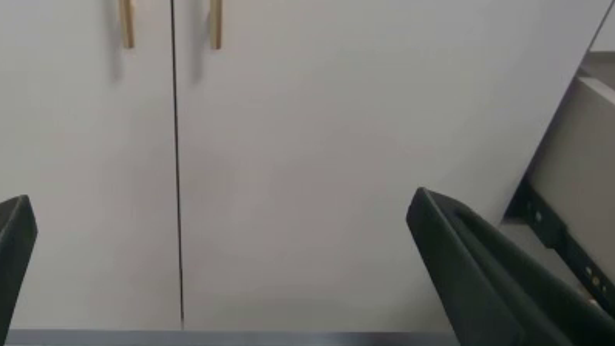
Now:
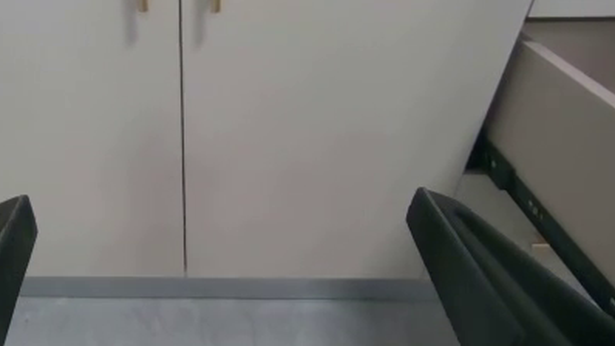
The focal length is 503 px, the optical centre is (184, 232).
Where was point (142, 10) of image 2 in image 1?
[128, 46]
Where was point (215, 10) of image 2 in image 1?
[216, 45]
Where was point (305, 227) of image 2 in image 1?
[317, 279]
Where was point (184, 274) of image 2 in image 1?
[181, 327]
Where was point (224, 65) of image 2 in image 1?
[226, 106]
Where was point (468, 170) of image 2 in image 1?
[508, 219]
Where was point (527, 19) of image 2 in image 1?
[588, 52]
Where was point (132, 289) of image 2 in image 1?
[124, 338]
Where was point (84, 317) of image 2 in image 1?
out of view
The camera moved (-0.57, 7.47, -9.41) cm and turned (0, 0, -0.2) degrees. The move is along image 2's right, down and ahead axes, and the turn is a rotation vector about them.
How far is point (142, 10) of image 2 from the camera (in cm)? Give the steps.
Same point in image 1: (128, 46)
Lens distortion: small
Without the rotation = (128, 46) rotated by (0, 0, 0.2) degrees = (129, 46)
Parallax in y = 46 - 10 = 36 px
Pixels from centre = 46 - 232 = -186 px
Depth = (focal length · move down - pixels from centre · move ahead) / parallax = (503 · 7.47 - (-186) · (-9.41)) / 36 = (3757.41 - 1750.26) / 36 = 2007.15 / 36 = 55.8 cm
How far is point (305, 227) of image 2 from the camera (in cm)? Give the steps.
Same point in image 1: (317, 279)
Lens distortion: small
Without the rotation = (317, 279) rotated by (0, 0, 0.2) degrees = (317, 279)
Parallax in y = 279 - 227 = 52 px
Pixels from centre = 279 - 232 = 47 px
Depth = (focal length · move down - pixels from centre · move ahead) / parallax = (503 · 7.47 - 47 · (-9.41)) / 52 = (3757.41 - (-442.27)) / 52 = 4199.68 / 52 = 80.8 cm
